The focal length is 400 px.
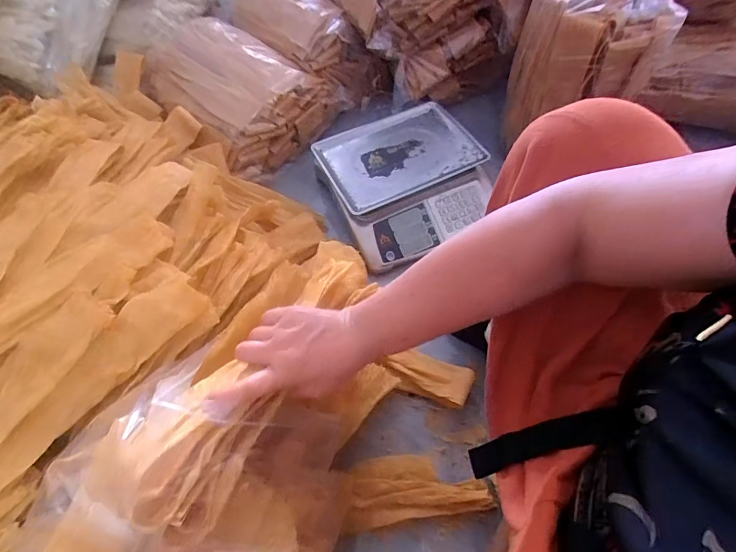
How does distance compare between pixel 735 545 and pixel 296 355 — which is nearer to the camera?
pixel 735 545

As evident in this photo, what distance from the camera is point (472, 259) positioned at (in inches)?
13.61

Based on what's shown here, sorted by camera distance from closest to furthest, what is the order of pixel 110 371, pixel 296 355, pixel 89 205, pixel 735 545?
pixel 735 545 < pixel 296 355 < pixel 110 371 < pixel 89 205

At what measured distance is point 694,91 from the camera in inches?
37.38

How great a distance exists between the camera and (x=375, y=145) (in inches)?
36.55

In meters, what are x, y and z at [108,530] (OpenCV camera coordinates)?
(-0.237, 0.232, 0.365)

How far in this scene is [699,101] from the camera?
3.140 ft

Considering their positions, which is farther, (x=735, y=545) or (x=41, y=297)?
(x=41, y=297)

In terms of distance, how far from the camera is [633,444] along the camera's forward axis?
24.0 centimetres

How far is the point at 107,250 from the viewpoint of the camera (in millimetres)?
609

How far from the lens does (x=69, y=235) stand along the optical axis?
61.1 cm

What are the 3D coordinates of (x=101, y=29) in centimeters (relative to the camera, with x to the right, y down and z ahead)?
(-69.9, -64.7, 104.7)

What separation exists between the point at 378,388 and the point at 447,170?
1.636ft

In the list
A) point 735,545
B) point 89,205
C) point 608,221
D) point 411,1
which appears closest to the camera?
point 735,545

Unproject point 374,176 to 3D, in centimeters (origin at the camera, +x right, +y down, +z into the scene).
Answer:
(1.5, -22.2, 88.8)

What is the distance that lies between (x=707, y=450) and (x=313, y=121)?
39.53 inches

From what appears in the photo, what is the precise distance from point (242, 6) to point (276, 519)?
4.185 ft

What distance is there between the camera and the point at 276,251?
69.0 cm

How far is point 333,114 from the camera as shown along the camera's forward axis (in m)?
1.082

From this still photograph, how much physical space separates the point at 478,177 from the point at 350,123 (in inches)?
17.66

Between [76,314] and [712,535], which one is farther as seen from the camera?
[76,314]

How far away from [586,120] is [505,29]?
75.6 centimetres

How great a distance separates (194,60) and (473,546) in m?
1.167
